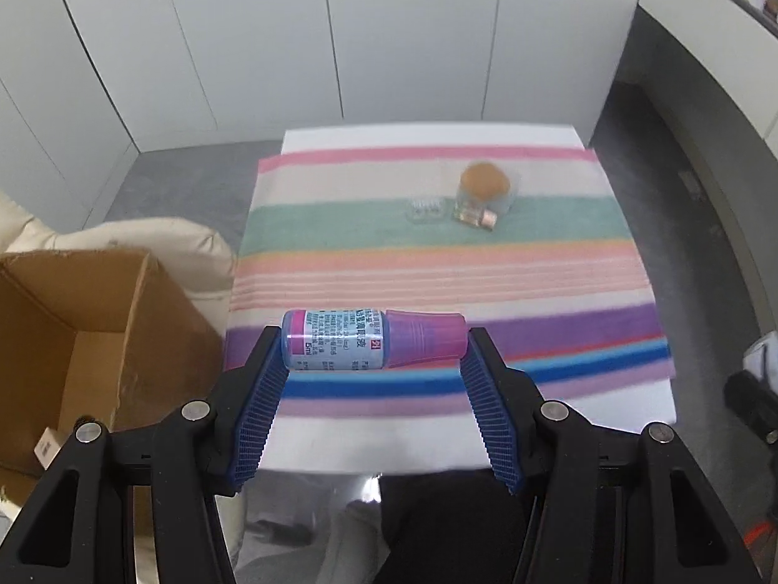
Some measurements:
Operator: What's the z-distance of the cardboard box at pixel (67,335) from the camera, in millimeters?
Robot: 463 mm
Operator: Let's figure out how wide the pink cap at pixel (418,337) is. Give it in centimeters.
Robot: 1.5 cm
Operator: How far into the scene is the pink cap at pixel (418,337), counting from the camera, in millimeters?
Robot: 111 mm
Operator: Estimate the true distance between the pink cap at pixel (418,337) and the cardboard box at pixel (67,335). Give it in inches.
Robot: 24.7 in
